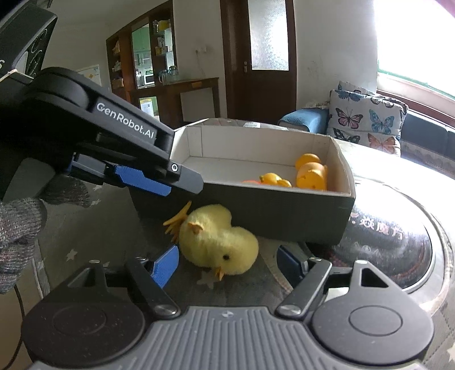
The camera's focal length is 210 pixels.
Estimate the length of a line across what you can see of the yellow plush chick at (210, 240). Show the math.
Actual span ≈ 5.7 cm
Edge pixels: (190, 261), (231, 220)
Span in pixels = √((231 - 190)² + (261 - 220)²) = 58 px
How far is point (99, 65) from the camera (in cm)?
306.9
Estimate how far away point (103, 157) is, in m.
0.108
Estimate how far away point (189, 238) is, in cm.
18.9
